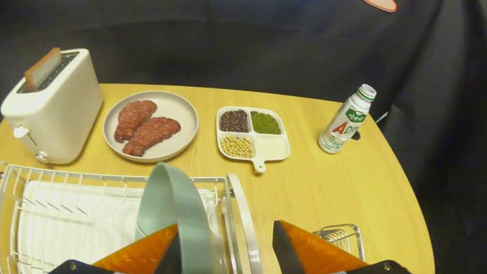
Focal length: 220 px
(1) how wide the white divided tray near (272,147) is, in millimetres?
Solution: 154 millimetres
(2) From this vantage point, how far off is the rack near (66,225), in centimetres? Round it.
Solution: 26 centimetres
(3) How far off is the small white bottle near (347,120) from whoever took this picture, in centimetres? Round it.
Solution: 40 centimetres
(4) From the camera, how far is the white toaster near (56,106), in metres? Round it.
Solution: 0.27 metres
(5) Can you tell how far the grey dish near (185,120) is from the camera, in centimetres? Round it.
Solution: 46 centimetres
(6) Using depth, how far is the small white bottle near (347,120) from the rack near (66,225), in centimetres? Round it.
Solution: 56 centimetres
